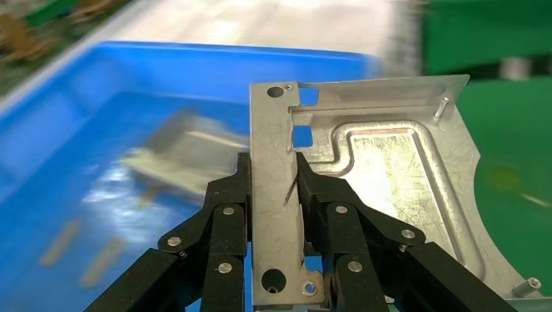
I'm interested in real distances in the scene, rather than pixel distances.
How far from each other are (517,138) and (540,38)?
659 millimetres

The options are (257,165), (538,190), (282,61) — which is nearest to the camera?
(257,165)

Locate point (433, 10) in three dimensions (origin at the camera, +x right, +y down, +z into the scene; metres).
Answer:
(0.455, -0.424, 1.073)

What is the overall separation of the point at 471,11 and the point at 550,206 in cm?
73.9

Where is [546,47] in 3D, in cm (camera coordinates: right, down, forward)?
(79.0, -31.9, 110.6)

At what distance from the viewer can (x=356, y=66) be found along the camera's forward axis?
320mm

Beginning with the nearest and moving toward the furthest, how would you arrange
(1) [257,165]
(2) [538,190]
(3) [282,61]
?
(1) [257,165] < (3) [282,61] < (2) [538,190]

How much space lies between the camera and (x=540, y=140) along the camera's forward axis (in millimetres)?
620

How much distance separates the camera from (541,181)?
0.563 m

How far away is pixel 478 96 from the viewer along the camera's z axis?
733 millimetres

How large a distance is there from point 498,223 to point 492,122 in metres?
0.225

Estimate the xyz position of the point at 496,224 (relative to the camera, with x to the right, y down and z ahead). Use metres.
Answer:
(0.311, 0.097, 0.528)

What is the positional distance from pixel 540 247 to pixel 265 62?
437mm

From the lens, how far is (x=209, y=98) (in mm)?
418

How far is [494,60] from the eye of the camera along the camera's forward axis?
3.779ft

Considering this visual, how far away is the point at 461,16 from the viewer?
107.5 cm

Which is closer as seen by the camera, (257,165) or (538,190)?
(257,165)

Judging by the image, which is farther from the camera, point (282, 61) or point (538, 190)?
point (538, 190)

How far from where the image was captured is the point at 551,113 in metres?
0.657

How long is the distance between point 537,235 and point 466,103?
0.306 metres

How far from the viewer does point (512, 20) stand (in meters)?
1.066

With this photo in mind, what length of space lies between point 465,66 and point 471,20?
0.148 meters
